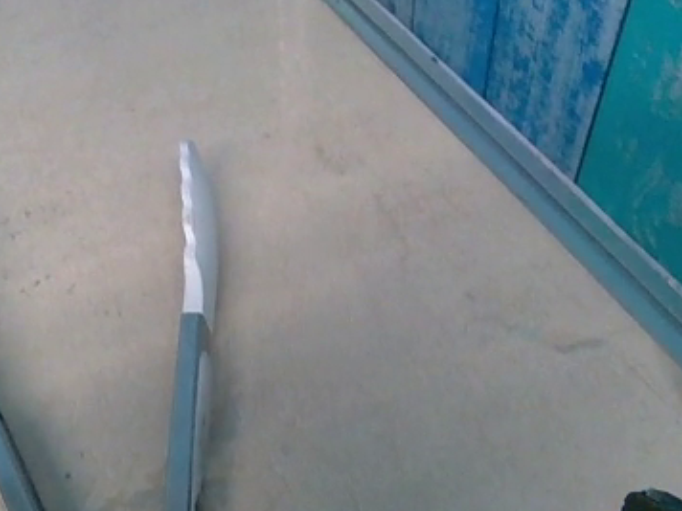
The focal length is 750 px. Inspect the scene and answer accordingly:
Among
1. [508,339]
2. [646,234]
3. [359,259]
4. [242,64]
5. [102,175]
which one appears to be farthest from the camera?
[242,64]

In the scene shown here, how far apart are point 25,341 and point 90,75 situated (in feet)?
0.55

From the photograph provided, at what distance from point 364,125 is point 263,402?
15.2 centimetres

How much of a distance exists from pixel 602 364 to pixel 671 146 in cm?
10.8

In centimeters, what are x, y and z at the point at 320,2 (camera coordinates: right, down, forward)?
(-1.2, -14.1, 42.4)

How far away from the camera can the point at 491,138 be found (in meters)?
0.35

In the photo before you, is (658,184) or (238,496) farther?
(658,184)

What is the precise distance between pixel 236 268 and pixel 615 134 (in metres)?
0.18

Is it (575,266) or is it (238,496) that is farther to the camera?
(575,266)

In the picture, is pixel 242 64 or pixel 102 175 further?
pixel 242 64

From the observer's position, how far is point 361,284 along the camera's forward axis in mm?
291

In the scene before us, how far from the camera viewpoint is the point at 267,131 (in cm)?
35.0

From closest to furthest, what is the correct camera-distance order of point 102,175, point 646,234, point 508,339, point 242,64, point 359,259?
point 508,339, point 359,259, point 102,175, point 646,234, point 242,64

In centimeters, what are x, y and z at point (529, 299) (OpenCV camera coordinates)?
(6.9, 1.7, 28.9)

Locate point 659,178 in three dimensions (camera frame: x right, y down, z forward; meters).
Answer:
(0.133, -0.032, 0.338)

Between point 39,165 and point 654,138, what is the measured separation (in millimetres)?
268

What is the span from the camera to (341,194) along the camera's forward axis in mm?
324

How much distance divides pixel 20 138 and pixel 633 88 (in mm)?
275

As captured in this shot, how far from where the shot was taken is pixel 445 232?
31.0 cm

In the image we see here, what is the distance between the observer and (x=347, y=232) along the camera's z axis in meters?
0.31

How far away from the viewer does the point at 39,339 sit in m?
0.27

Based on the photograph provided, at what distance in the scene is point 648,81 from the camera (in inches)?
12.81

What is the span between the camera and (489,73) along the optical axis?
16.65 inches
